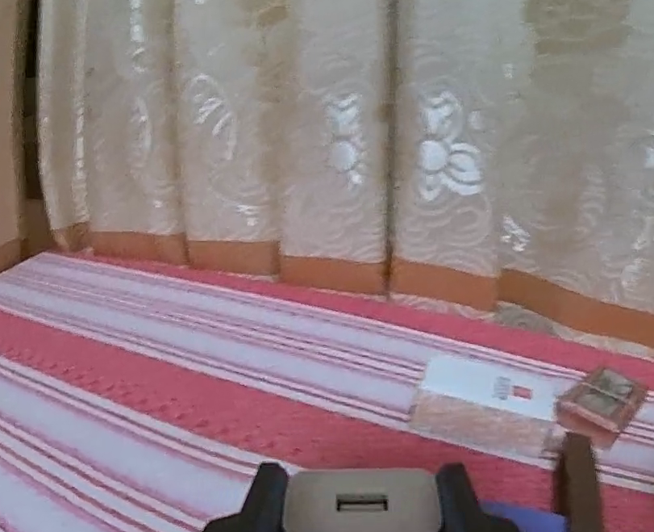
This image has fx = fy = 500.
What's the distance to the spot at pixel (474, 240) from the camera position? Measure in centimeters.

36.2 cm, roughly.

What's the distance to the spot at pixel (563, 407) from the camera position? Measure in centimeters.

25.9 cm, roughly.

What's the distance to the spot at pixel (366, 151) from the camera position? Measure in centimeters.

36.6 cm, roughly.

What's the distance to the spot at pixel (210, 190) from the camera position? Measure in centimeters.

42.5 cm, roughly.

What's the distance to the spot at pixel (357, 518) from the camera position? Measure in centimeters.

10.1 cm, roughly.

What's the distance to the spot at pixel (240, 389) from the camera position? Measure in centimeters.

28.0 cm, roughly.

